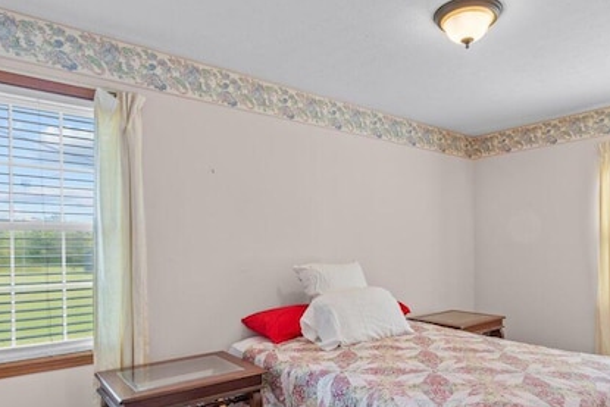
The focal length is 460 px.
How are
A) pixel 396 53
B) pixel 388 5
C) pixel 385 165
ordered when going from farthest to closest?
pixel 385 165 → pixel 396 53 → pixel 388 5

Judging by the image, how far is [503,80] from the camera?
320 centimetres

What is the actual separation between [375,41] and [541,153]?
7.96ft

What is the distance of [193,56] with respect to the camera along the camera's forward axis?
305cm

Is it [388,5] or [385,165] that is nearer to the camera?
[388,5]

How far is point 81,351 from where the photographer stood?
2.62 meters

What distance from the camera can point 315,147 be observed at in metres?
3.64

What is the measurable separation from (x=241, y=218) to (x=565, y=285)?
2.97 meters

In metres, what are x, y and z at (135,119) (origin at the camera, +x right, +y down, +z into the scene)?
(-0.95, -0.47, 2.82)

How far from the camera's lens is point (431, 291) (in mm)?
4323

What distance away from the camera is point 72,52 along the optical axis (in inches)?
108

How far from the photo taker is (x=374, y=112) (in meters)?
4.03

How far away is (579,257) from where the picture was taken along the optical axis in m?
3.84

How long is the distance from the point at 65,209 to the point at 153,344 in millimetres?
908

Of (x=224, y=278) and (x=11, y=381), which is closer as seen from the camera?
(x=11, y=381)

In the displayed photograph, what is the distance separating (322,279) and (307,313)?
37cm

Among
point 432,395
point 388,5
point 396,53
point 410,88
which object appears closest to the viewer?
point 432,395

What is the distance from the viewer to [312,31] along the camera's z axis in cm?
261

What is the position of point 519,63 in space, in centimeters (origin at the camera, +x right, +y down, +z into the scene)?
(140, -90, 291)

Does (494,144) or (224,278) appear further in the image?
(494,144)

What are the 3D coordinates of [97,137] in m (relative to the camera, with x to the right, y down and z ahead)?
(-1.12, -0.35, 2.72)

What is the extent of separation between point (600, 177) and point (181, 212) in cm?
338

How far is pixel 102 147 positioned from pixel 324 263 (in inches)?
65.6
